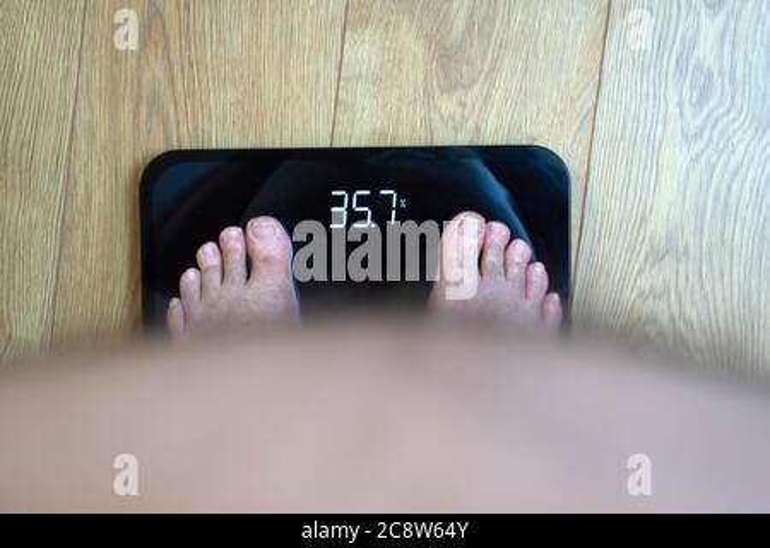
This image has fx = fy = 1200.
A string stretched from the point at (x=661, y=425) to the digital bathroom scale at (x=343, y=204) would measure 26.3 cm.
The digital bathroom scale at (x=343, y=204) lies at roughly 84.4 cm from the camera.
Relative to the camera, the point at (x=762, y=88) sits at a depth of 83.6 cm.
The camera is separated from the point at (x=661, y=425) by 75.8 cm.
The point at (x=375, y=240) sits 84.1 cm from the camera.
